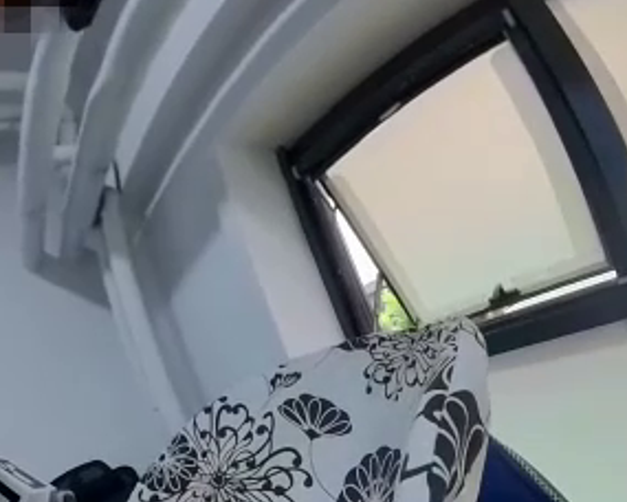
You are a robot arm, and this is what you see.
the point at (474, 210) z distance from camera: 1.047 metres
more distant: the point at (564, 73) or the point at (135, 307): the point at (135, 307)
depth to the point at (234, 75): 1.122 metres
